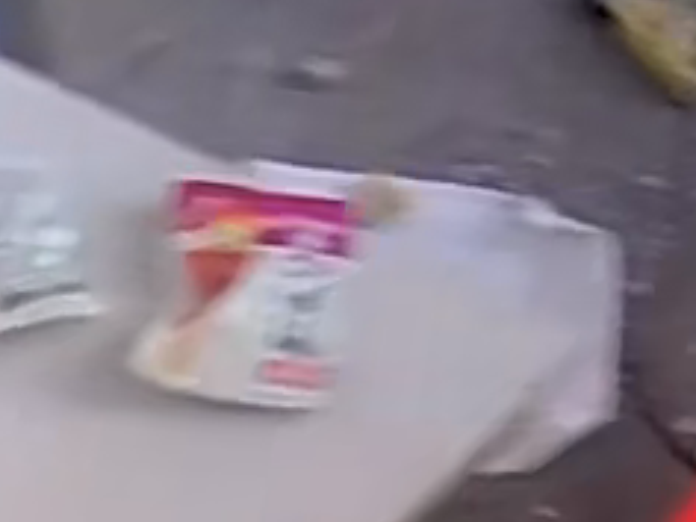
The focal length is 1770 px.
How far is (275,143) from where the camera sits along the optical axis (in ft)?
5.492

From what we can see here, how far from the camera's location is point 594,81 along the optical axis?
1741mm

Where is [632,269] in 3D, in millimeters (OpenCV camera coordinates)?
(246, 8, 1555)

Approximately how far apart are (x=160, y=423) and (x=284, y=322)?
0.067 m

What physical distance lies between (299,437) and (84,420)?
0.083 m

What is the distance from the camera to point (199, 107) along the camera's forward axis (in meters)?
1.681

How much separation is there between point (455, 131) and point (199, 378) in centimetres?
101.3

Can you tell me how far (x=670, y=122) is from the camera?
5.346ft

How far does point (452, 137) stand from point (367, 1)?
272mm

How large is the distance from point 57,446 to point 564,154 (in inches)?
40.45

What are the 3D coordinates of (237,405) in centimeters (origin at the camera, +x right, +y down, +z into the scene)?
(-4.3, 5.5, 67.7)

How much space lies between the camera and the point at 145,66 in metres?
1.726

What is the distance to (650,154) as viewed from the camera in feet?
5.300

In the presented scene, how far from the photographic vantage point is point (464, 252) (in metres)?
1.562

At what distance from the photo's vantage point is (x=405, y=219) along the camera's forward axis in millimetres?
1578

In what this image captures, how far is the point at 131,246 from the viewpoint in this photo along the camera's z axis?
73.8 cm

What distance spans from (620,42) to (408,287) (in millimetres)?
458

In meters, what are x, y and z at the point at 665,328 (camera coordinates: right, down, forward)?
(0.261, 0.056, 1.482)
